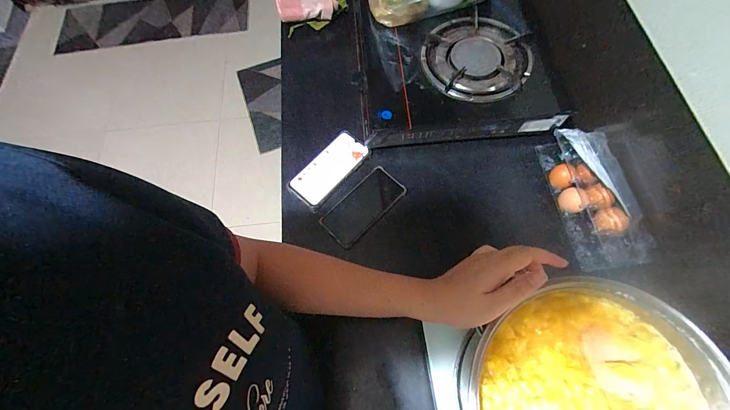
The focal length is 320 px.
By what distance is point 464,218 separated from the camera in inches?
23.80

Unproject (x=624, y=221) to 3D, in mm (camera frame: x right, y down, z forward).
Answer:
(429, 27, 530)

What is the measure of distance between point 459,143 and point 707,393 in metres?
0.469

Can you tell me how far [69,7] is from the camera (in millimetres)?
1997

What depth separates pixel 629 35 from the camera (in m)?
0.533

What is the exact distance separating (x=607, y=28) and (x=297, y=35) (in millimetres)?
646

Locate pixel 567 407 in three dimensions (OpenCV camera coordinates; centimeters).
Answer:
(20.9, 20.9, 33.0)

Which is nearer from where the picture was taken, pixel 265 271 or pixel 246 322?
pixel 246 322

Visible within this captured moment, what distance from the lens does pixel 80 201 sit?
0.186 meters

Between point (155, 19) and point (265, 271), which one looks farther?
point (155, 19)

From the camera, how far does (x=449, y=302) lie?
333 millimetres

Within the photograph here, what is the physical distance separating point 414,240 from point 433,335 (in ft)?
0.570

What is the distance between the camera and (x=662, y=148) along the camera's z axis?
0.538 m

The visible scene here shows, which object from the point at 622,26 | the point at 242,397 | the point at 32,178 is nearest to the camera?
the point at 32,178

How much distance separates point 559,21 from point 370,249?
1.719ft

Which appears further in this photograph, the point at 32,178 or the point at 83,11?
the point at 83,11

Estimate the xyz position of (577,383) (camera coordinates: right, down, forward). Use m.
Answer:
(0.229, 0.192, 0.345)

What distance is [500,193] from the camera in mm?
609

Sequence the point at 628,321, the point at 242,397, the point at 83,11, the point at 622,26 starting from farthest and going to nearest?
the point at 83,11
the point at 622,26
the point at 628,321
the point at 242,397

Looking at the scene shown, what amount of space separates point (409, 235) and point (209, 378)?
1.403ft

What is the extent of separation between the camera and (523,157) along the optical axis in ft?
2.023

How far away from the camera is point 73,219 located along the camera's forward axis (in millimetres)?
184

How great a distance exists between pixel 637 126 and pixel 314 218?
587 mm
